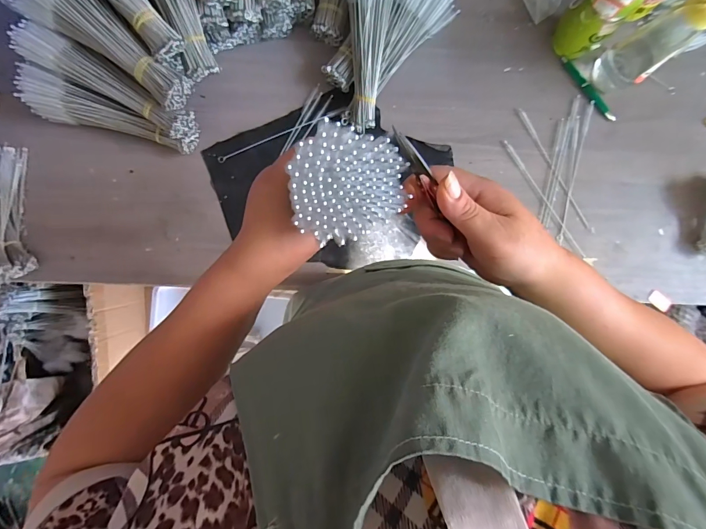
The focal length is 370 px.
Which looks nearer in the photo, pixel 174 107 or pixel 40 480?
pixel 40 480

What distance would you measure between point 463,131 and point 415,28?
0.173 m

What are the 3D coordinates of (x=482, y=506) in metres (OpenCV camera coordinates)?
(0.050, 0.092, 0.145)

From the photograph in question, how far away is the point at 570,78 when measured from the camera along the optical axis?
606mm

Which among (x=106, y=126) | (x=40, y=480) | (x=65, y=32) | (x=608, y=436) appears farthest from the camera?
(x=106, y=126)

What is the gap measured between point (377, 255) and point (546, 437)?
473mm

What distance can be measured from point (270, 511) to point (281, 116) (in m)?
0.602

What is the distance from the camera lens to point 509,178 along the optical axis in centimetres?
61.5

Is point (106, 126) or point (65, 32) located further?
point (106, 126)

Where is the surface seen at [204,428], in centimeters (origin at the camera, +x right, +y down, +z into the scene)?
(-8.1, 8.9, 20.9)

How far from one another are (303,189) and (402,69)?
0.472 metres

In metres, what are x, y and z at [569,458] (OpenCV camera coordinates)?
(0.087, 0.078, 0.151)

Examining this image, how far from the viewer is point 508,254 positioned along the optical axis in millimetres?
250

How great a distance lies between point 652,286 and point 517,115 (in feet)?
1.199

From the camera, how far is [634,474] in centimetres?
14.4

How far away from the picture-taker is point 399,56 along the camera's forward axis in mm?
569

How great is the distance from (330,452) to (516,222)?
18.2 cm

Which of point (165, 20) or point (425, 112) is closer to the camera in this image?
point (165, 20)

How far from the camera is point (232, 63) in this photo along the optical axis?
0.625m

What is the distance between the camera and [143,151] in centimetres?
61.3

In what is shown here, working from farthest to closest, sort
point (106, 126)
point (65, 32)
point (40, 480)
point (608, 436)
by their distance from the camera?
point (106, 126)
point (65, 32)
point (40, 480)
point (608, 436)

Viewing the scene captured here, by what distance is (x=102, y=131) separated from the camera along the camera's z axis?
2.021 ft

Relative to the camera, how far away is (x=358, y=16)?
0.530 m
